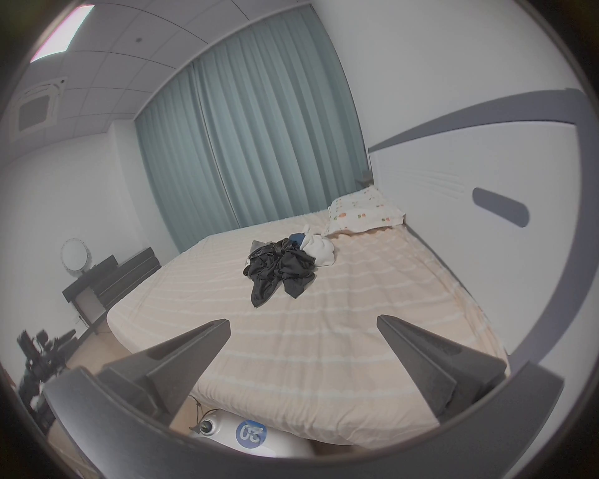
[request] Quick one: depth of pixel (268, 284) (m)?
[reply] About 0.615 m.
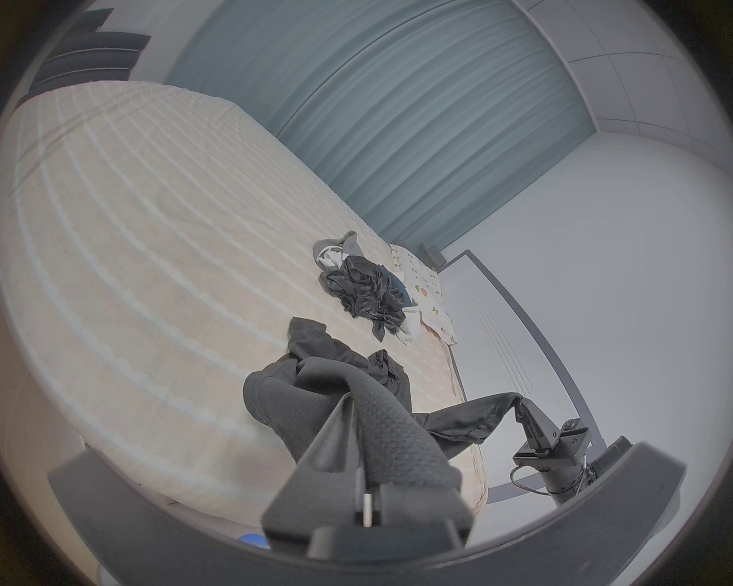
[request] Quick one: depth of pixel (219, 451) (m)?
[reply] About 0.157 m.
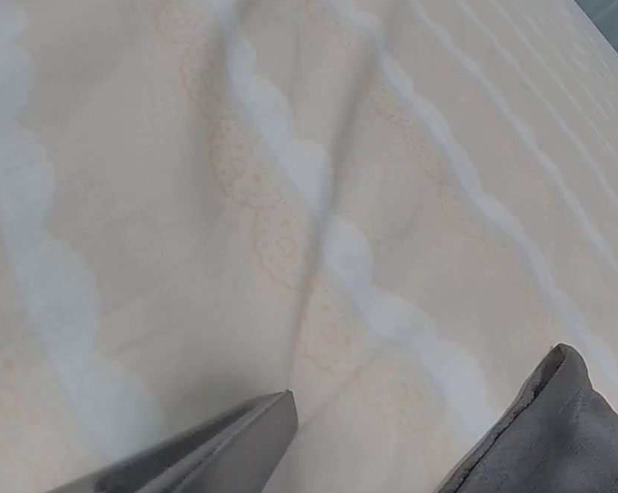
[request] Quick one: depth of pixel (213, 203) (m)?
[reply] About 0.106 m.
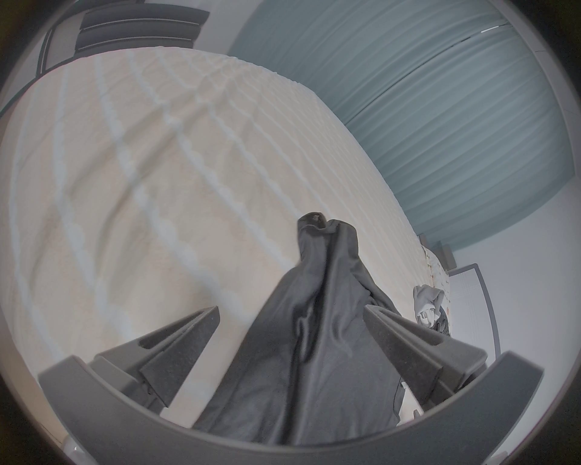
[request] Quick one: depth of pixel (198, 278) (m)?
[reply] About 0.117 m.
